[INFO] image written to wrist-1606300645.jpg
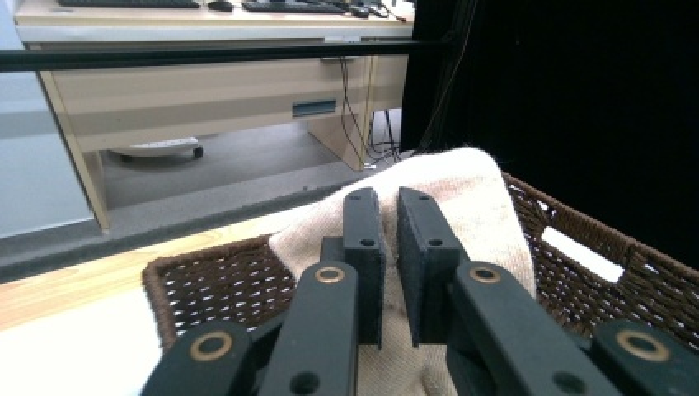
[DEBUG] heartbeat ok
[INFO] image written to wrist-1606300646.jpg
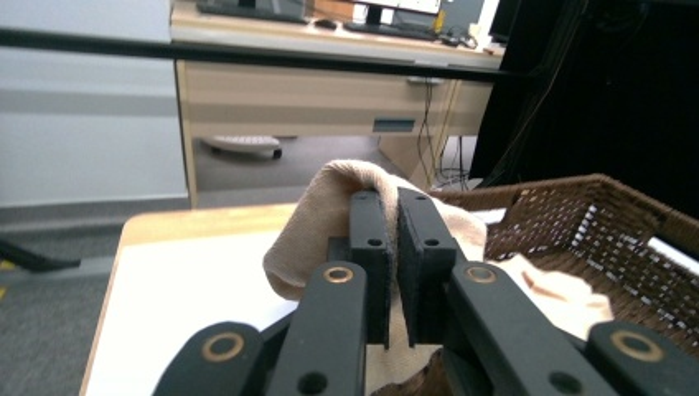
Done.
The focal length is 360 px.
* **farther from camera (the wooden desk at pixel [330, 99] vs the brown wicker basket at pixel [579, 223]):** The wooden desk.
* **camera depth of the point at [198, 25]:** 1.2 metres.
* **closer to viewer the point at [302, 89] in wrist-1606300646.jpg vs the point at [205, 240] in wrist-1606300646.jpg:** The point at [205, 240] in wrist-1606300646.jpg.
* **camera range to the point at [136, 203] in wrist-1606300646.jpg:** 1.4 metres.
